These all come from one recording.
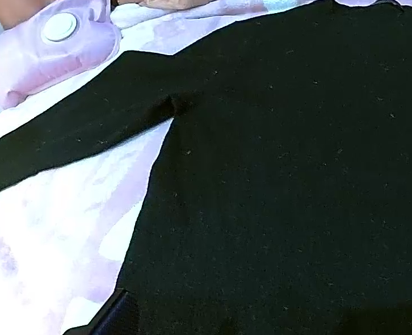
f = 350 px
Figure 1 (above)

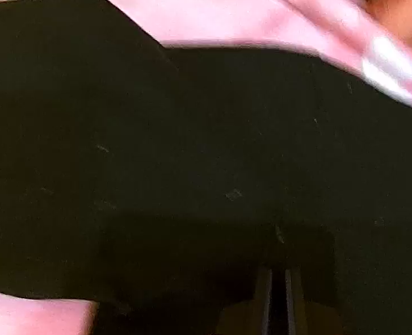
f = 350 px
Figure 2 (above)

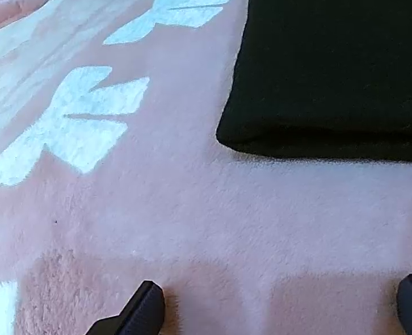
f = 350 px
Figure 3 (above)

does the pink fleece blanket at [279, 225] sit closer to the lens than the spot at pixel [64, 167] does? yes
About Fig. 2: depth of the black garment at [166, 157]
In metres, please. 0.138
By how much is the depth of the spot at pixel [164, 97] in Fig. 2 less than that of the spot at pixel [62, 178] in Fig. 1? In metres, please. 0.168
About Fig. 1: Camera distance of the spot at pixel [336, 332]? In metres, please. 0.150
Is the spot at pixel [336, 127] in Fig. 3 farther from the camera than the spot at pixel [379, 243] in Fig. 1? no
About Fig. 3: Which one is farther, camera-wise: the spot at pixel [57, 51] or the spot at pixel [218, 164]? spot at pixel [57, 51]
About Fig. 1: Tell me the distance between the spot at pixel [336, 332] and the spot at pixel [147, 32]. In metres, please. 0.445
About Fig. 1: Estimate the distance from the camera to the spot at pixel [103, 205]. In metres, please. 0.270
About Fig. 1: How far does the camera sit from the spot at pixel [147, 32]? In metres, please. 0.468
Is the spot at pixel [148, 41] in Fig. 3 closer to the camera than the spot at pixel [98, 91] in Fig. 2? no
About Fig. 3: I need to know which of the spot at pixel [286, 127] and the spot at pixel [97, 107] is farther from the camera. spot at pixel [97, 107]
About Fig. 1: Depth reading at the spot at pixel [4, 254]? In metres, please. 0.270
